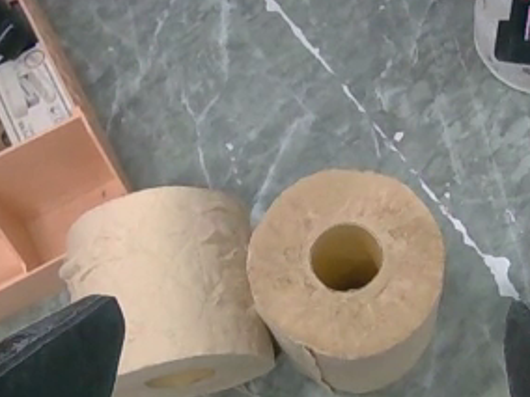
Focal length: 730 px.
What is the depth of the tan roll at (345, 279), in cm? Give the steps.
True size ~ 10.8 cm
Edges: (249, 261), (440, 297)
Size in the image = sqrt((440 - 249)**2 + (297 - 261)**2) = 194 px
Depth = focal length * true size / size in the image = 730 * 10.8 / 194 = 40.6 cm
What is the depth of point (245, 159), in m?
0.56
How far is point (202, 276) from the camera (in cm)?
41.7
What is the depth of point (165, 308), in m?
0.40
